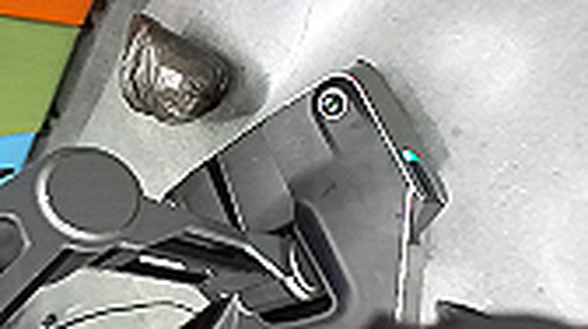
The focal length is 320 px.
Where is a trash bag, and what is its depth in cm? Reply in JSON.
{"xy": [173, 75], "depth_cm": 82.6}
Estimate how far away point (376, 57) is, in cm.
79.6
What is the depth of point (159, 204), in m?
0.378
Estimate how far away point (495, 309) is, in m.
0.754
